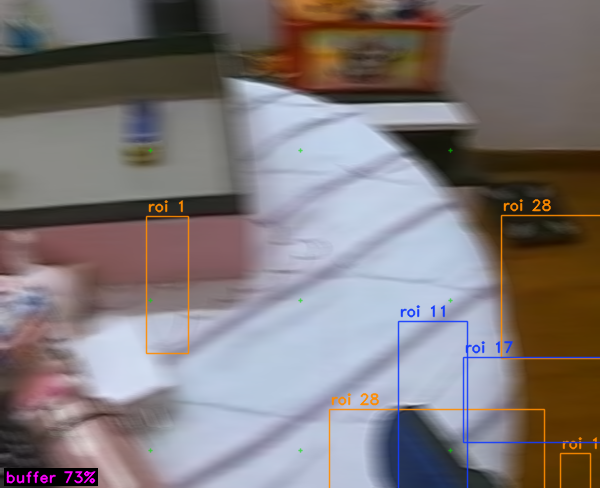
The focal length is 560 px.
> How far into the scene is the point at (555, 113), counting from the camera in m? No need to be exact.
1.58 m.
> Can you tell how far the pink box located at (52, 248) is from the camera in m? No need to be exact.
0.29 m.
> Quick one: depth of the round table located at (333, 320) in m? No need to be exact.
0.31 m.
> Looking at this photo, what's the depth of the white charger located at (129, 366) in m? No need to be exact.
0.25 m.
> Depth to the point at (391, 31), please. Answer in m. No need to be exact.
1.07 m.
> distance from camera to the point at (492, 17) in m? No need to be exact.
1.34 m.
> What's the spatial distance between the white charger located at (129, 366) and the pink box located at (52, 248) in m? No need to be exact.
0.09 m.
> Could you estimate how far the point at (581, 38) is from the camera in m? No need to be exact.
1.42 m.
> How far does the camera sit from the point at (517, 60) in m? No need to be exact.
1.44 m.
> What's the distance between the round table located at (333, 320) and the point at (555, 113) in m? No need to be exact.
1.56 m.
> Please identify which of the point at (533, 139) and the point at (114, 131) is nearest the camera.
The point at (114, 131).
